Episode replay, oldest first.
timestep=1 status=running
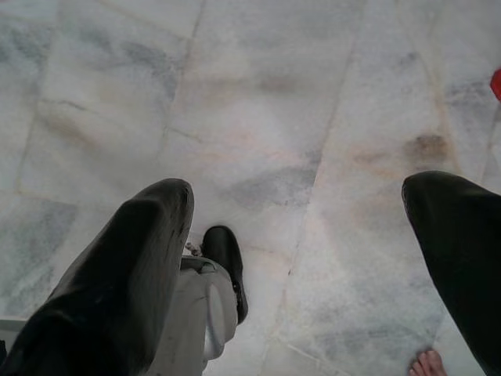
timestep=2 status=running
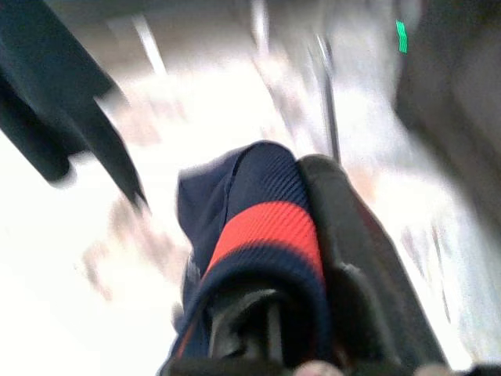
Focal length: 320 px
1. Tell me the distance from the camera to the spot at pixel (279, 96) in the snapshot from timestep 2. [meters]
1.132 metres
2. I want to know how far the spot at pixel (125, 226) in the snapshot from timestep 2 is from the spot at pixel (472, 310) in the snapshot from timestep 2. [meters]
0.883 metres
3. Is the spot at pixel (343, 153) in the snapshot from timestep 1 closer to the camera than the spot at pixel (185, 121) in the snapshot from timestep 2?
yes
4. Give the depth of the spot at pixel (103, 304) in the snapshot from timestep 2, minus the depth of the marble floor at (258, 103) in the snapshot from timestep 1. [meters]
0.124 metres
